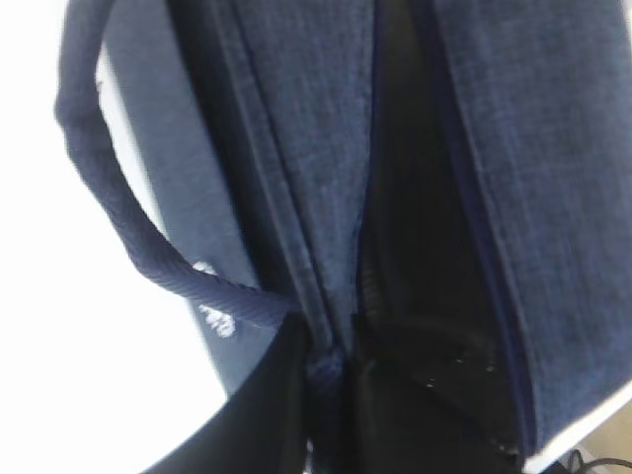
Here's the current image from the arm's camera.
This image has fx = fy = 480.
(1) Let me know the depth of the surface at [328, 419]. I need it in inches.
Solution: Around 3.7 in
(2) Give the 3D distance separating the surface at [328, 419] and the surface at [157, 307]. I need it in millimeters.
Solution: Around 213 mm
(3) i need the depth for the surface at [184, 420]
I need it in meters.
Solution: Around 0.283 m
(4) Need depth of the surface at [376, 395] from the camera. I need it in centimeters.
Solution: Around 8.1 cm
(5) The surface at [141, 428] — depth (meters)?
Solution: Around 0.277 m
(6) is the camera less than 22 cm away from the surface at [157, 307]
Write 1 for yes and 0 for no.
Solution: 0
